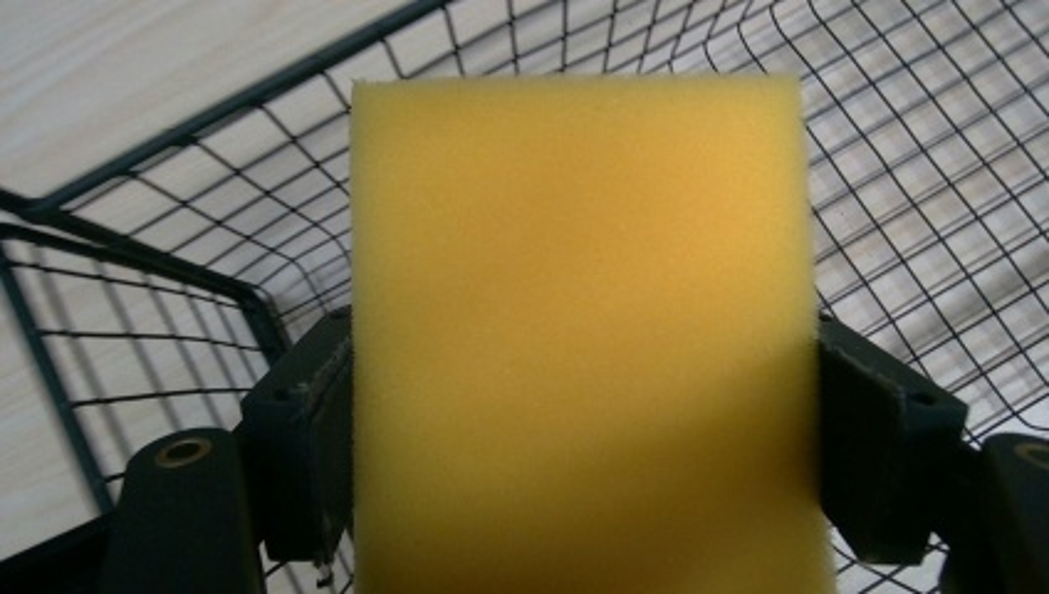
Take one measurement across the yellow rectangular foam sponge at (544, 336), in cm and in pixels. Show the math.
Physical size ≈ 6.6 cm
Edges: (355, 338), (813, 334)
Size in the image = sqrt((813 - 355)^2 + (338 - 334)^2) = 458 px
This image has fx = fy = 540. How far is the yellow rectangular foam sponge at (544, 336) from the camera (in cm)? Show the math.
Distance from the camera = focal length * physical size / size in the image = 540 * 6.6 / 458 = 7.8 cm
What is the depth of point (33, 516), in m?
0.16
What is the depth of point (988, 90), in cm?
16.7
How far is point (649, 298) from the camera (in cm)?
7.6
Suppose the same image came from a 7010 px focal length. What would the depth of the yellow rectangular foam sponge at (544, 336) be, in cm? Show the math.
Distance from the camera = focal length * physical size / size in the image = 7010 * 6.6 / 458 = 101.0 cm
